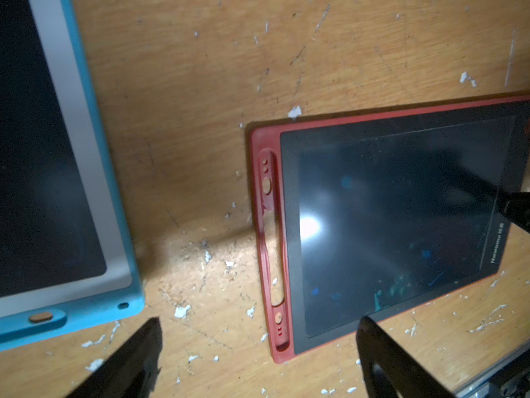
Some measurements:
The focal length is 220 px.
<question>Estimate how far the blue tablet at (15, 171) sits to the left or right of the gripper tips.
A) left by 9.1 cm
B) right by 9.1 cm</question>
<answer>A</answer>
<question>wrist view, how much up or down to line the jaws with the blue tablet at (15, 171)?
A) up by 5.9 cm
B) down by 5.9 cm</question>
<answer>A</answer>
<question>What's the camera depth reading for the blue tablet at (15, 171)?
A) 4.1 cm
B) 2.0 cm
C) 17.4 cm
D) 8.4 cm</question>
<answer>D</answer>
